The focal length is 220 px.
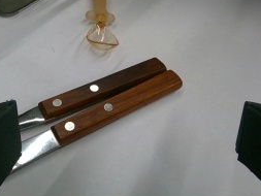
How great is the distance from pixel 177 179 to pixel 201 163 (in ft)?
0.069

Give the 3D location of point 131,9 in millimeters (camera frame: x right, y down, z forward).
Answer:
(1, -94, 237)

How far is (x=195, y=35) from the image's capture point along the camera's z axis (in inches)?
9.01

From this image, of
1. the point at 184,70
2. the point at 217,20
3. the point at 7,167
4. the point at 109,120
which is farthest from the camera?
the point at 217,20

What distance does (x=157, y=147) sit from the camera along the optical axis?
14.5 cm

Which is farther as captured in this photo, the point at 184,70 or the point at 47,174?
the point at 184,70

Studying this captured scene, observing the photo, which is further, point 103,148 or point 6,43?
point 6,43

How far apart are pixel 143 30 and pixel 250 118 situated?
15.7 cm

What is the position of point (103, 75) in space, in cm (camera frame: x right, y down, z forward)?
(-2.1, -1.7, 17.2)

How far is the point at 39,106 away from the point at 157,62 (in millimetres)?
94

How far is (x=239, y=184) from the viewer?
0.465 feet

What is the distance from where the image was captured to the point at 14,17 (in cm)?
19.4

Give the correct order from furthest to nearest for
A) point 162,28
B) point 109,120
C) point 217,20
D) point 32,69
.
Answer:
1. point 217,20
2. point 162,28
3. point 32,69
4. point 109,120

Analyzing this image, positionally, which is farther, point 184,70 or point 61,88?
point 184,70

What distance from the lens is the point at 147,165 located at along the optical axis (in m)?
0.136

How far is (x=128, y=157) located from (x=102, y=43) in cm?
10.1

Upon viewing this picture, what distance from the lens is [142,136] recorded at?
0.484 ft

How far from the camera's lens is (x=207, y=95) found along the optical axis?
0.596ft

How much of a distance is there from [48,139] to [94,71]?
6.8 centimetres

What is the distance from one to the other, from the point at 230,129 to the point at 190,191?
58 millimetres

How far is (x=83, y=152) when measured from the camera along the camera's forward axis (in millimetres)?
133

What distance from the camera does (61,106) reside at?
0.137 m

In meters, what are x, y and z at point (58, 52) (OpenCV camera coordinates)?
(-0.060, -0.038, 0.179)
